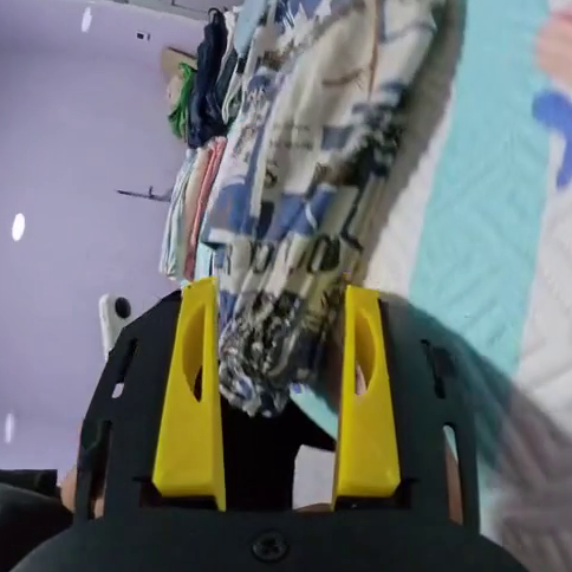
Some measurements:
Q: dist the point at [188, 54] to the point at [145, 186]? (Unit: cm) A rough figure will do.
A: I'd say 105 cm.
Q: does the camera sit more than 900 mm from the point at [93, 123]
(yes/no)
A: yes
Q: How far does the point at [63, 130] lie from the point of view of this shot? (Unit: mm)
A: That's 2123 mm.
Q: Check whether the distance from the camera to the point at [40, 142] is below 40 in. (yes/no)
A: no
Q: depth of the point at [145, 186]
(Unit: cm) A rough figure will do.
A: The camera is 239 cm from the point at [145, 186].
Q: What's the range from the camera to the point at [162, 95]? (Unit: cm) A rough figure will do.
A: I'd say 233 cm.
